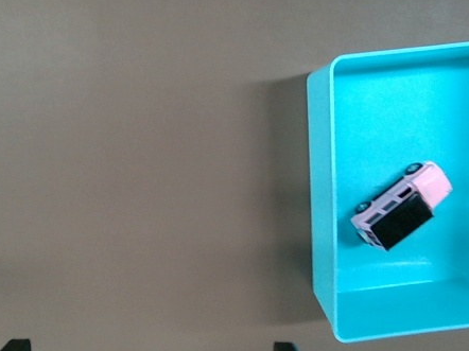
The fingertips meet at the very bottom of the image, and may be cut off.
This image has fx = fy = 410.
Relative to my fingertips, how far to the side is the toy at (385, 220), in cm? Right by 25.9 cm
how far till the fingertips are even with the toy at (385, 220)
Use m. Roughly 0.332 m
